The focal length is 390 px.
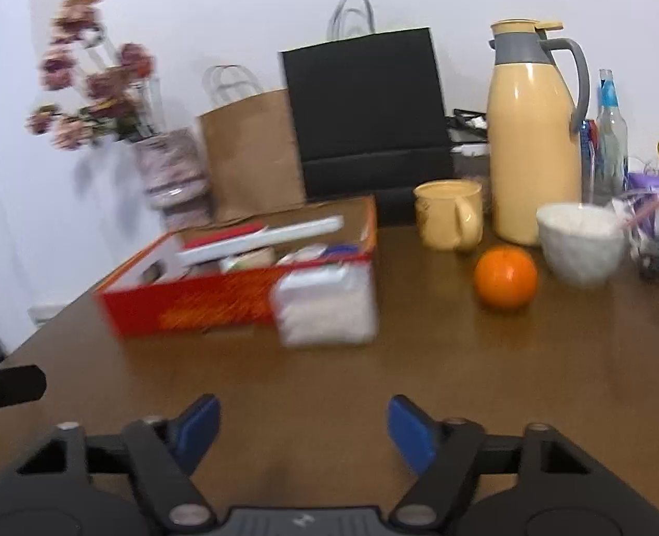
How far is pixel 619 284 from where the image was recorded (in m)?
0.352

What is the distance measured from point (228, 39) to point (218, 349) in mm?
623

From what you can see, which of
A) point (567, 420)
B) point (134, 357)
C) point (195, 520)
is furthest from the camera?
point (134, 357)

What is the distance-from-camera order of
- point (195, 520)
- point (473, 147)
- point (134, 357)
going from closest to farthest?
1. point (195, 520)
2. point (134, 357)
3. point (473, 147)

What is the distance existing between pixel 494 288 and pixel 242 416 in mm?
246

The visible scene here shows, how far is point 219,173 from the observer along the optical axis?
0.735 metres

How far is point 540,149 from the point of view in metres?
0.426

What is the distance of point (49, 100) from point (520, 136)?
1.091 meters

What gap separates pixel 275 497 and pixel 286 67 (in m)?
0.609

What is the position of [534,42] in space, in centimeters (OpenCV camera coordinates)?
(26.7, -30.0, 38.8)

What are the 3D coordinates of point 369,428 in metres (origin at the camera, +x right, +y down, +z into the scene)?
(0.029, 0.109, 0.248)

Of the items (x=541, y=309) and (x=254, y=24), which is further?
(x=254, y=24)

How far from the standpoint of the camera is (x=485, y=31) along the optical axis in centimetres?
56.7

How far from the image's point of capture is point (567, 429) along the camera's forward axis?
20.5cm

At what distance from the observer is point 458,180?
549mm

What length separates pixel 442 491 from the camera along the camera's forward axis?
0.199 feet

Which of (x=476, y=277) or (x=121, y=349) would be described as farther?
(x=121, y=349)

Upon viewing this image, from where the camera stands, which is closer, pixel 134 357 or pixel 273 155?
pixel 134 357

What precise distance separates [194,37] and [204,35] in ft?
0.077

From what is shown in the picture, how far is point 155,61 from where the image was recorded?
0.700 m

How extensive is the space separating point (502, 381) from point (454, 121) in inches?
17.96

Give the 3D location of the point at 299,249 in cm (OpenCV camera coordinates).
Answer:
(-4.4, -2.8, 56.7)

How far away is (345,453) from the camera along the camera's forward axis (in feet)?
0.754
